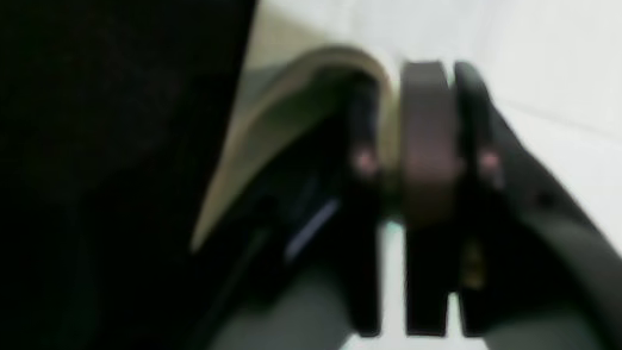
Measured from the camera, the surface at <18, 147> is 136 mm away.
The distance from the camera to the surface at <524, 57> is 147 mm.
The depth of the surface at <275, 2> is 139 mm.
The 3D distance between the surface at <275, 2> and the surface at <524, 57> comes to 59 mm.
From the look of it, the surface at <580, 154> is 150 mm from the camera.
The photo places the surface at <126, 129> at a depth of 138 mm.
